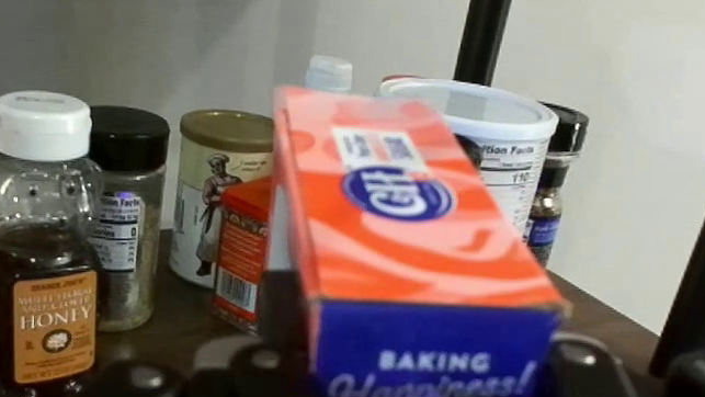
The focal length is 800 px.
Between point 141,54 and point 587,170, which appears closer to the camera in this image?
point 141,54

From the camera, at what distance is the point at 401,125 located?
18.0 cm

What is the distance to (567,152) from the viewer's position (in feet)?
1.70

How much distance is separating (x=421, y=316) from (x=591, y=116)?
0.89m

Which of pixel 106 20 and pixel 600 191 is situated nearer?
pixel 106 20

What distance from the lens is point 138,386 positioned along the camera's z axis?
11.1 centimetres

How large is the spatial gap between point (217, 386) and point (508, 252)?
0.05 metres

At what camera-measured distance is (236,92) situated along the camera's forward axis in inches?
27.74

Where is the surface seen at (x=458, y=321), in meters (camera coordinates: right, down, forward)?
(0.015, 0.018, 0.120)

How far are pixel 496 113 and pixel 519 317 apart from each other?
1.208ft

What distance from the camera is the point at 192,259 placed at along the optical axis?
0.51 metres

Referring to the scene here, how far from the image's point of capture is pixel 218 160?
482 millimetres

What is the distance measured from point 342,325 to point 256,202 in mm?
334

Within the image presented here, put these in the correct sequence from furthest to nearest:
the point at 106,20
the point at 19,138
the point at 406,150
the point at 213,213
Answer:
the point at 106,20, the point at 213,213, the point at 19,138, the point at 406,150

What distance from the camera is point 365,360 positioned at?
12.0 cm

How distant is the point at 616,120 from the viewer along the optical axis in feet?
3.23

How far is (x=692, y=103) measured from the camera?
103.4 cm

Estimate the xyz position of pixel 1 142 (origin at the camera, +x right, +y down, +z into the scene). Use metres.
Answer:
(-0.141, -0.023, 0.310)

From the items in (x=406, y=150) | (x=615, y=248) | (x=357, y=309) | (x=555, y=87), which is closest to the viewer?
(x=357, y=309)

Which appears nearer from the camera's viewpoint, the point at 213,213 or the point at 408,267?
the point at 408,267

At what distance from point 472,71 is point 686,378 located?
1.756 feet

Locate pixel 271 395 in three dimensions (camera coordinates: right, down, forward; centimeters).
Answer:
(-1.2, 2.8, 11.3)
